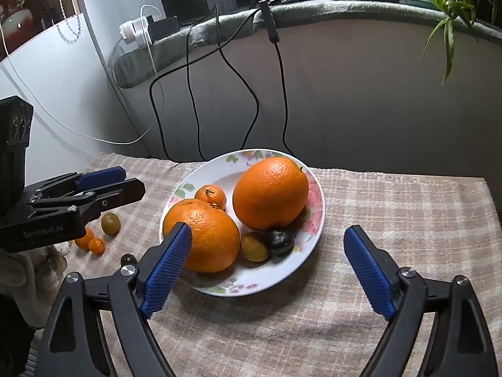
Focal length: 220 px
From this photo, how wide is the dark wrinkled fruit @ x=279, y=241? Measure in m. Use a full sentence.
In reality, the dark wrinkled fruit @ x=279, y=241 is 0.025 m wide.
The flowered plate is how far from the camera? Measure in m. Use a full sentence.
Measured from the camera, the flowered plate is 0.168 m away.
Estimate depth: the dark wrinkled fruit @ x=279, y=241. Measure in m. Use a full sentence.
The distance between the lens and the dark wrinkled fruit @ x=279, y=241 is 0.176 m.
